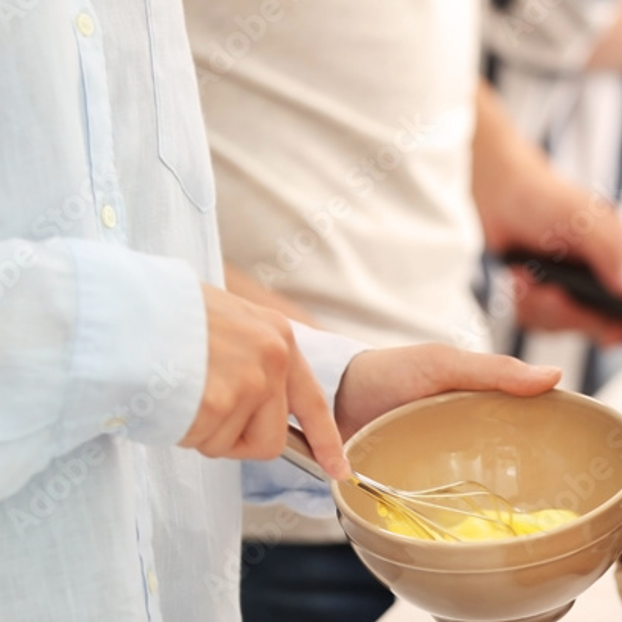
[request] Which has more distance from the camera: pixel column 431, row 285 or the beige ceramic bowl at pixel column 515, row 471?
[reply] pixel column 431, row 285
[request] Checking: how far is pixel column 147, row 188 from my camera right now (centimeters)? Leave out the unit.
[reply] 121.5
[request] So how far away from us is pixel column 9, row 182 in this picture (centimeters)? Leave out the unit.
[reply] 109.8
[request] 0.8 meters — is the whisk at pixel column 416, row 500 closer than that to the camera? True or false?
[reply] false
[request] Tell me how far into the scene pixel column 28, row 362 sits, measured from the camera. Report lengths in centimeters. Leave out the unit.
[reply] 105.9
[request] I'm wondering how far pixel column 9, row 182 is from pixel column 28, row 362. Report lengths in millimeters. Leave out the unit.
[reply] 95
